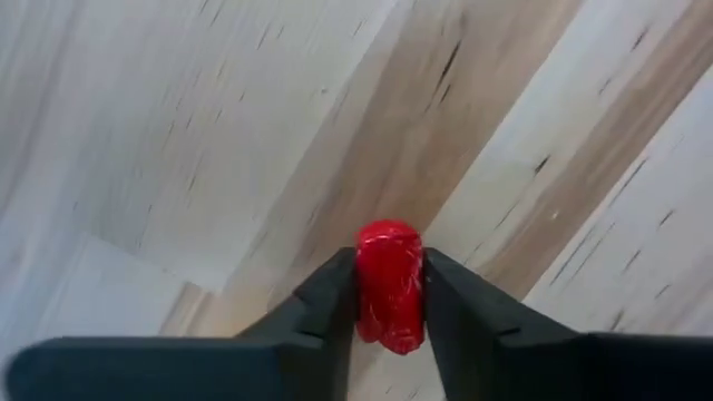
So how far away from us is pixel [93, 184] in this picture? Approx. 10.2 cm
distance camera pixel [138, 231] Approx. 10.7 cm
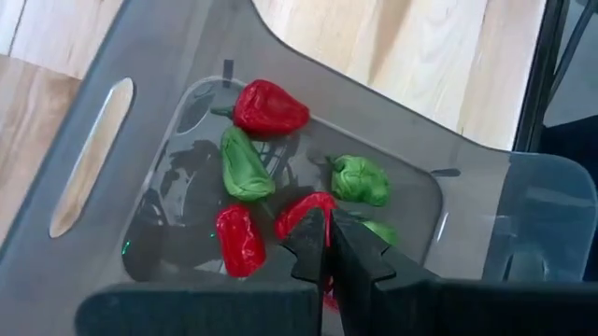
So how far away from us is pixel [52, 217] in this picture? Approx. 15.0 cm
distance camera pixel [174, 125] Approx. 16.4 cm
